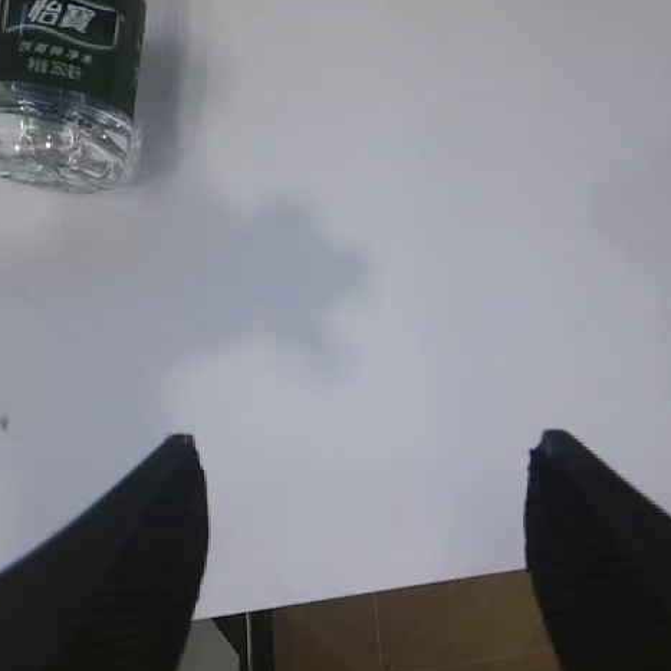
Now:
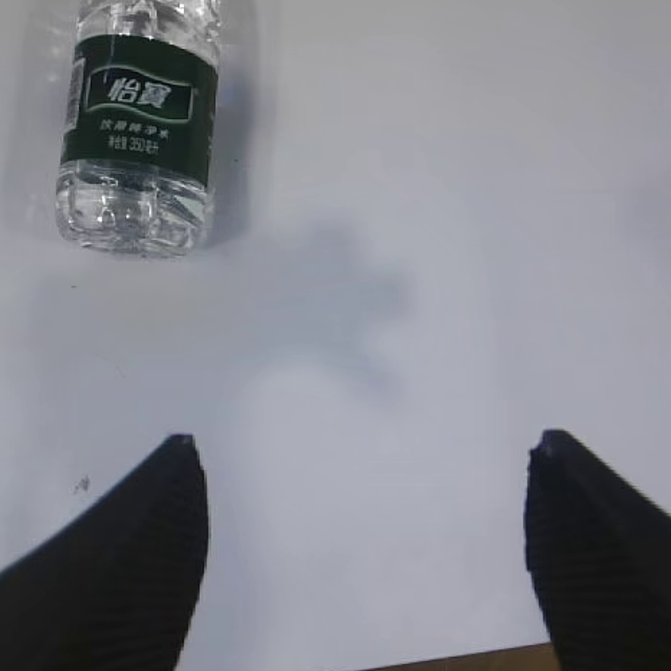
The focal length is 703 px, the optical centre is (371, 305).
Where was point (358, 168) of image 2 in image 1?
[291, 111]
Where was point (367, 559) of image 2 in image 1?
[288, 497]
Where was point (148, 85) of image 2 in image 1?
[71, 7]
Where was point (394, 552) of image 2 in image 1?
[315, 491]
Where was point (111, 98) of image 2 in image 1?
[31, 19]
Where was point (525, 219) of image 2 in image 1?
[454, 171]
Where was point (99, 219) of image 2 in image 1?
[17, 147]
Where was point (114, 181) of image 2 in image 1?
[34, 107]
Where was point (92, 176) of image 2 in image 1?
[10, 100]
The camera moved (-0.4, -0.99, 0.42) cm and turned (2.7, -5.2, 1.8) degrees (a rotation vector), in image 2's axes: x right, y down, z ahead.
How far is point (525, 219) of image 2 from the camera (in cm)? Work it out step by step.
Match in image 1: (454, 171)
Lens distortion: small
Without the rotation = (454, 171) rotated by (-2.7, 5.2, -1.8) degrees = (515, 200)
Disparity in y = 200 - 219 = -19 px
Pixels from centre = 200 - 305 = -105 px
Depth = (focal length * move down - pixels from centre * move ahead) / disparity = (703 * (-0.99) - (-105) * 0.42) / (-19) = (-695.97 - (-44.1)) / (-19) = -651.87 / (-19) = 34.3 cm
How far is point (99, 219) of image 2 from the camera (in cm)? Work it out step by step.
Match in image 1: (17, 147)
Lens distortion: small
Without the rotation = (17, 147) rotated by (-2.7, 5.2, -1.8) degrees = (92, 197)
Disparity in y = 197 - 219 = -22 px
Pixels from centre = 197 - 305 = -108 px
Depth = (focal length * move down - pixels from centre * move ahead) / disparity = (703 * (-0.99) - (-108) * 0.42) / (-22) = (-695.97 - (-45.36)) / (-22) = -650.61 / (-22) = 29.6 cm
